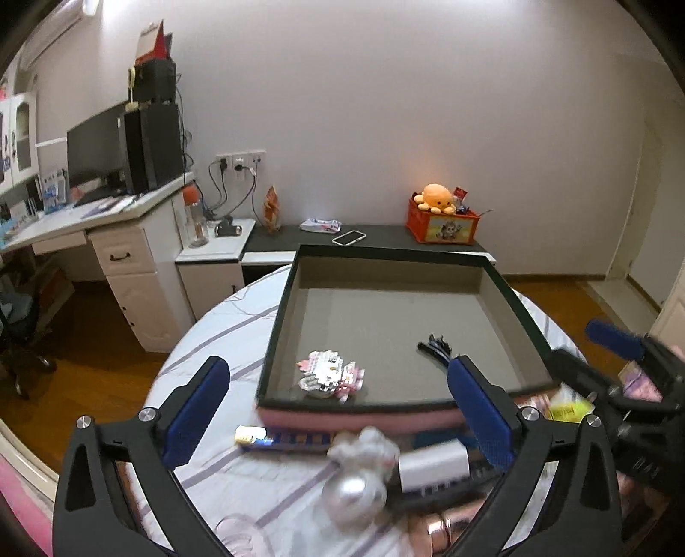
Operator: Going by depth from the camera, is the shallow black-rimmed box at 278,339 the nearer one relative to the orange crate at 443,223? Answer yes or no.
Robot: yes
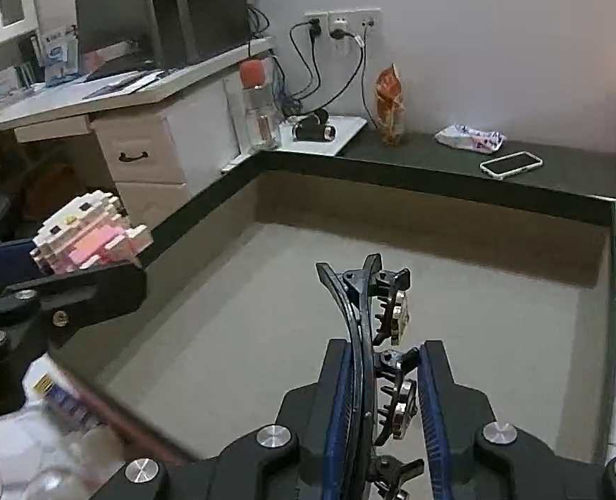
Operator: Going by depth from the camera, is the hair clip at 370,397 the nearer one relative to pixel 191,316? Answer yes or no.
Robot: yes
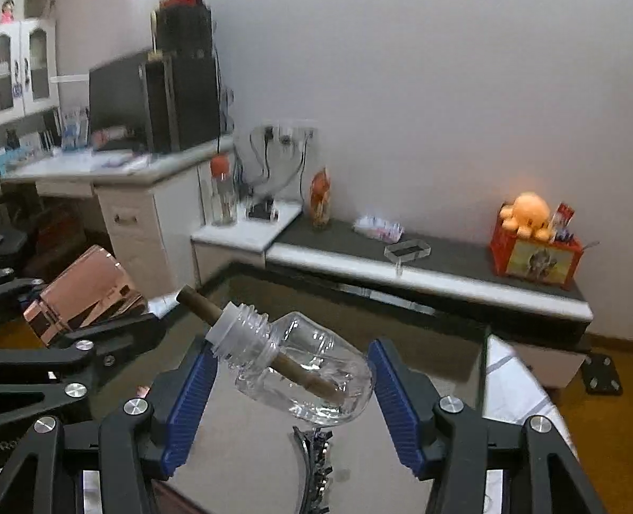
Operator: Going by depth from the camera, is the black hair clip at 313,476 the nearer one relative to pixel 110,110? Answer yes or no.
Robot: yes
